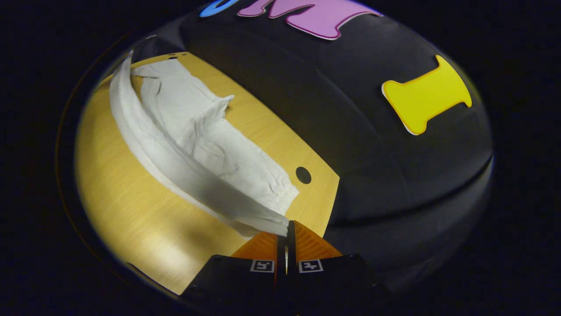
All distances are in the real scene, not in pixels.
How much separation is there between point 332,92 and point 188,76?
0.439 m

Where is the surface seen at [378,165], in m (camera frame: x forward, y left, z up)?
(0.381, -0.316, -0.015)

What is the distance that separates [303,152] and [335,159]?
12.1 cm

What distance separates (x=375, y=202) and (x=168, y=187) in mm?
602

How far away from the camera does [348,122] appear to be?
346 mm

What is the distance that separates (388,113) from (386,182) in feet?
0.918

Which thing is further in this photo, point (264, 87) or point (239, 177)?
point (264, 87)

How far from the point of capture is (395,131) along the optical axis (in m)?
0.275

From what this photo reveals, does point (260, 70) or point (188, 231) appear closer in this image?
point (188, 231)

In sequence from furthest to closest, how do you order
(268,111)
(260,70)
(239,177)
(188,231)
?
(268,111)
(260,70)
(239,177)
(188,231)

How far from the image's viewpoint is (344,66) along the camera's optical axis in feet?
0.762

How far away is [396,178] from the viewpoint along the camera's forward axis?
358 mm

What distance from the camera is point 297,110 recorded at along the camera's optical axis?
406 millimetres

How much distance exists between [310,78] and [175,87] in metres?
0.367

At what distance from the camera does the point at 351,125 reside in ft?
1.141

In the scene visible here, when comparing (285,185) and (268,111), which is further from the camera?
(268,111)

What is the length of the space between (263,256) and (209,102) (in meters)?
0.377

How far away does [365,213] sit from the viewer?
434 millimetres

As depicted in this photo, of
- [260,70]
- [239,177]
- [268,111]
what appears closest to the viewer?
[239,177]

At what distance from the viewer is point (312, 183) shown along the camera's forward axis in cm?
39.1

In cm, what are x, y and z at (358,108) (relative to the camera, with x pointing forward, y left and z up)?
(30.1, -20.0, 15.6)

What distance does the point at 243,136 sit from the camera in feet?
1.019

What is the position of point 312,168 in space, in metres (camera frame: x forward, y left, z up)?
(0.431, -0.098, -0.024)
